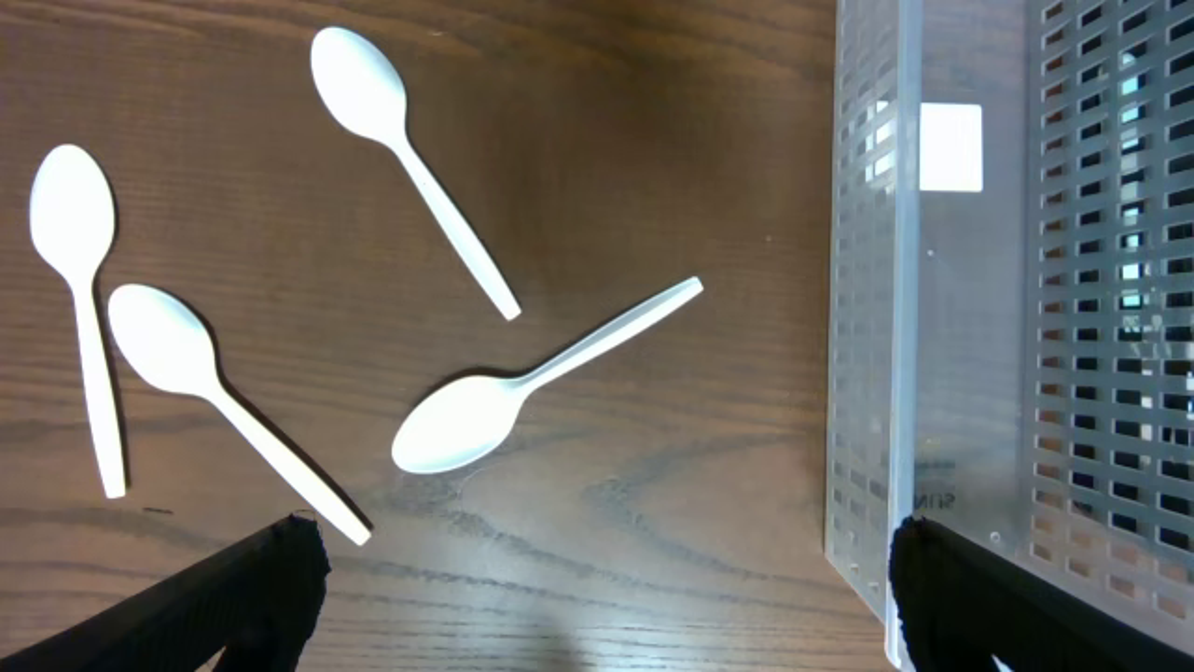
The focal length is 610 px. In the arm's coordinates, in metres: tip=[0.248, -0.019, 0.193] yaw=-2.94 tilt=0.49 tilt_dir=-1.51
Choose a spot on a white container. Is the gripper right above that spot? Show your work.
White container: at (1013, 310)
Spot straight below the gripper: (569, 417)
Gap right in the image ≈ 0.230 m
Gap up in the image ≈ 0.056 m
Image right, in the arm's axes = (cos(yaw), sin(yaw)) = (cos(-2.94), sin(-2.94)) = (-0.980, -0.200)
Image up, in the arm's axes = (-sin(yaw), cos(yaw)) = (0.200, -0.980)
Move = gap right * image right + gap up * image up = 0.230 * (-0.980, -0.200) + 0.056 * (0.200, -0.980) = (-0.214, -0.101) m
Goal = tip + move = (0.248, -0.019) + (-0.214, -0.101) = (0.034, -0.120) m
Distance to move = sqrt((-0.214)^2 + (-0.101)^2) = 0.237 m
Lined up (within 0.02 m)? 0.237 >= 0.02, so no
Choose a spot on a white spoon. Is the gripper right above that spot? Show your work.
White spoon: at (163, 338)
Spot straight below the gripper: (569, 417)
Gap right in the image ≈ -0.196 m
Gap up in the image ≈ 0.037 m
Image right, in the arm's axes = (cos(yaw), sin(yaw)) = (cos(-2.94), sin(-2.94)) = (-0.980, -0.200)
Image up, in the arm's axes = (-sin(yaw), cos(yaw)) = (0.200, -0.980)
Move = gap right * image right + gap up * image up = -0.196 * (-0.980, -0.200) + 0.037 * (0.200, -0.980) = (0.199, 0.003) m
Goal = tip + move = (0.248, -0.019) + (0.199, 0.003) = (0.447, -0.016) m
Distance to move = sqrt(0.199^2 + 0.003^2) = 0.199 m
Lined up (within 0.02 m)? 0.199 >= 0.02, so no
